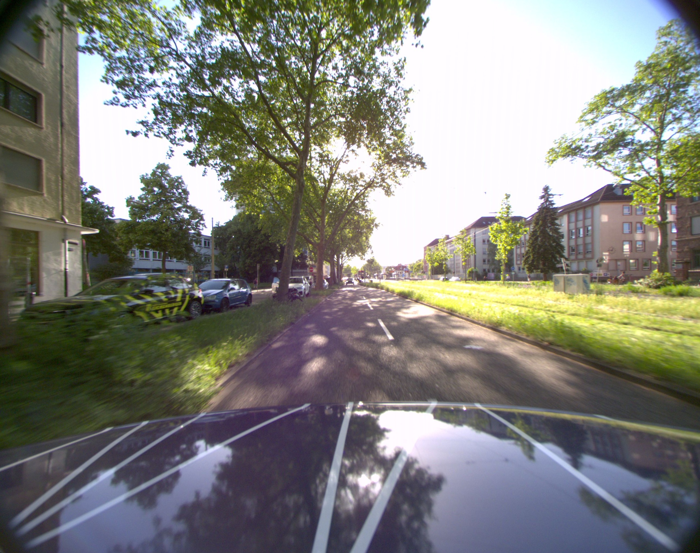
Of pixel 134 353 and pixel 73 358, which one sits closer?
pixel 134 353

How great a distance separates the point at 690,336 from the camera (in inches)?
220

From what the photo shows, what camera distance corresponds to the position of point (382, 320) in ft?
30.7

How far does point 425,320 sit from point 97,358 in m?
8.41

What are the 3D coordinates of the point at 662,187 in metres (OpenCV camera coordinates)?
(24.23, -7.12, 19.15)

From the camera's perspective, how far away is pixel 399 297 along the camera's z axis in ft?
62.3

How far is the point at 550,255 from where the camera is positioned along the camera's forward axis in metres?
44.2

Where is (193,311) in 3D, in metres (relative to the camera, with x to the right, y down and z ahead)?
(-5.33, 1.08, 8.28)

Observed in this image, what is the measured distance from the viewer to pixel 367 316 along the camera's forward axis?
10.2 meters

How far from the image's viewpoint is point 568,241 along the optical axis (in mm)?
49969

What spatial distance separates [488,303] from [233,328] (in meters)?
12.1

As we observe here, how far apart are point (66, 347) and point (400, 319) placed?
8340 millimetres

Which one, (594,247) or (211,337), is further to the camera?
(594,247)

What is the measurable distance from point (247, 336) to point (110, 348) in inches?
127

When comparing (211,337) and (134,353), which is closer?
(134,353)

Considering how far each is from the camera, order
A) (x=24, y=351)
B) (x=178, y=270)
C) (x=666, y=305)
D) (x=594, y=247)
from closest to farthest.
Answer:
(x=24, y=351) < (x=666, y=305) < (x=594, y=247) < (x=178, y=270)

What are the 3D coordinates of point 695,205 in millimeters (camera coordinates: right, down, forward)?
(39553, -8411, 28225)

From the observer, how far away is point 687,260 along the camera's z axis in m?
29.0

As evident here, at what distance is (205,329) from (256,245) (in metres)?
37.2

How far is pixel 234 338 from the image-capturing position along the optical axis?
18.2 ft

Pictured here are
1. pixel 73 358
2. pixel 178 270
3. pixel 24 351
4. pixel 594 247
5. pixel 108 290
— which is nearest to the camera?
pixel 24 351

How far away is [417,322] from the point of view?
28.5ft

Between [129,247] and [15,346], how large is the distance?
29.8 metres
